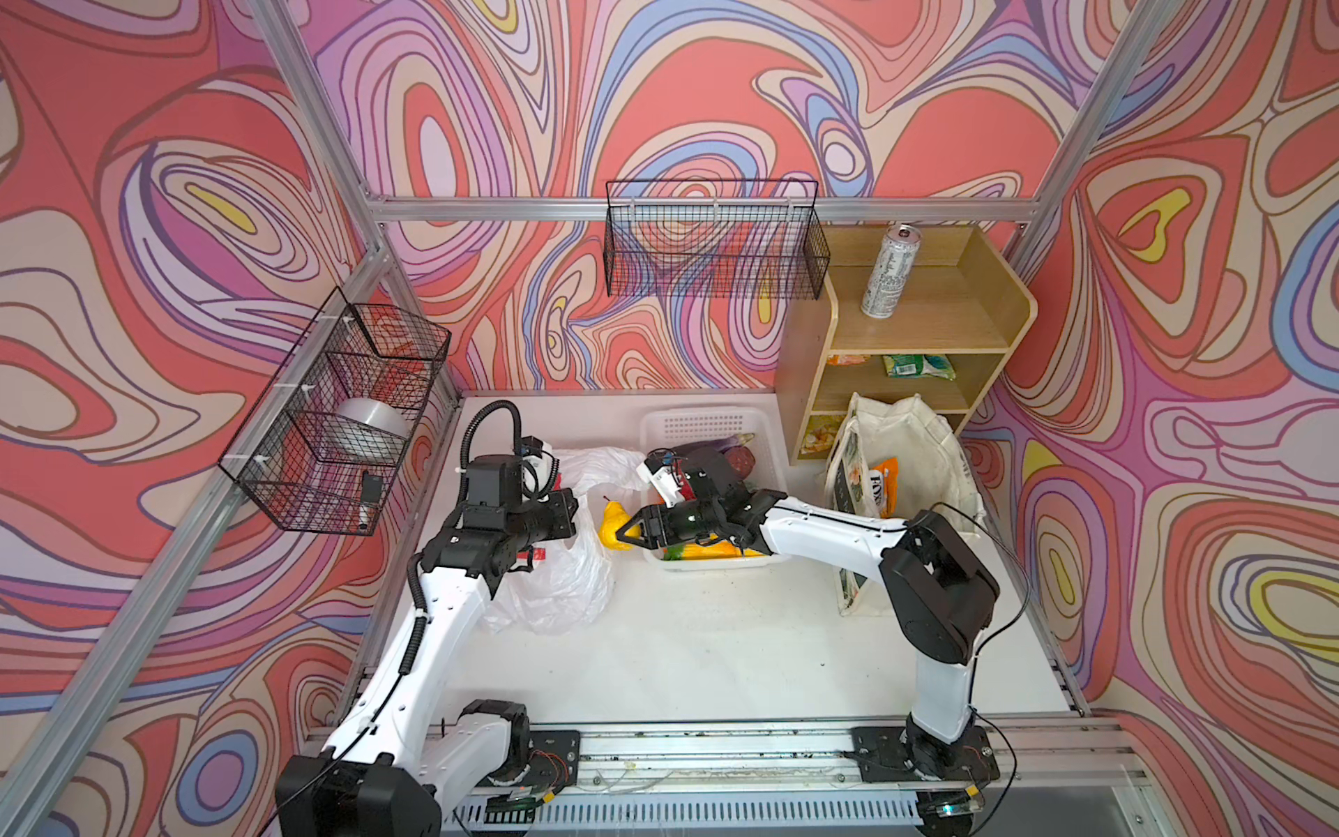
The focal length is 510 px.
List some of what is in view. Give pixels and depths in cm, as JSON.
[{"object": "silver tape roll", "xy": [378, 413], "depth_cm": 74.9}, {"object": "wooden shelf unit", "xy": [827, 353], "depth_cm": 86.4}]
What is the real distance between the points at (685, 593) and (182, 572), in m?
0.67
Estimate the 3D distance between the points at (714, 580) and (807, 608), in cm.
17.0
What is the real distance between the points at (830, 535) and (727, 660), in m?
0.37
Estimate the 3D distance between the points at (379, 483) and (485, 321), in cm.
49.8
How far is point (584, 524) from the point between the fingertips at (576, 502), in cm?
4.2
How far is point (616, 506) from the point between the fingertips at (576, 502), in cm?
8.3
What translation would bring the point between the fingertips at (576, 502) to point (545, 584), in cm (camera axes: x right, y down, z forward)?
-2.9, 10.7, -7.7
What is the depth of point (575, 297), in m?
1.09
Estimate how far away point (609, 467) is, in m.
0.84
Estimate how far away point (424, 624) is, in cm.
46.9
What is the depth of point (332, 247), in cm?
84.8
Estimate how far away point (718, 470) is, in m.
0.70
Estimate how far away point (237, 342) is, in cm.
65.6
